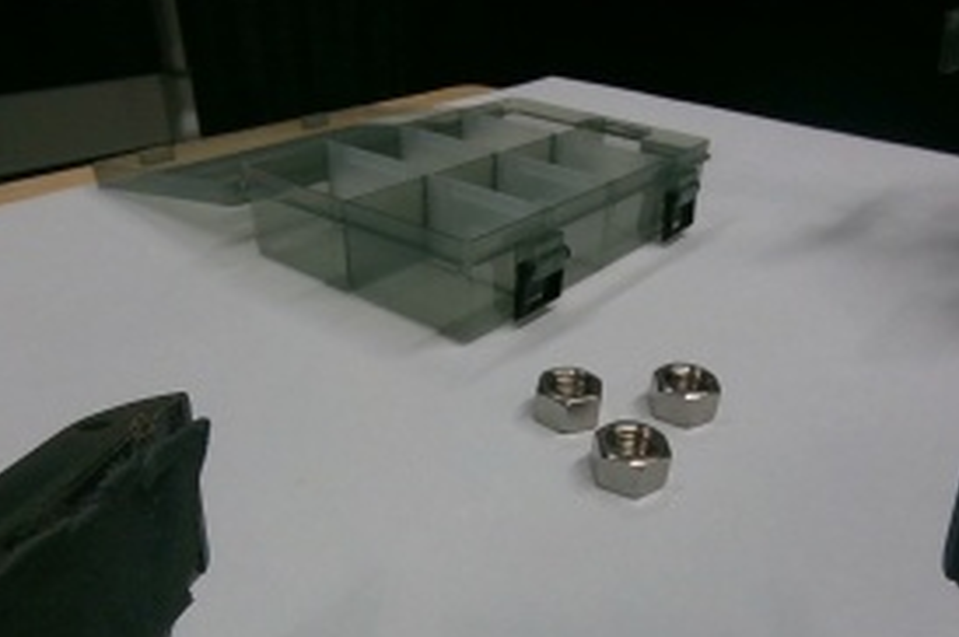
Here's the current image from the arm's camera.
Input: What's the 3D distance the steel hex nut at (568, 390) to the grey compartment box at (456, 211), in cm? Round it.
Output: 11 cm
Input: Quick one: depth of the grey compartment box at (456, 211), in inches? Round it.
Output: 13 in
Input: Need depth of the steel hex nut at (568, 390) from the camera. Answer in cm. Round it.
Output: 25 cm
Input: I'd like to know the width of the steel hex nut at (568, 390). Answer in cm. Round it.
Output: 2 cm
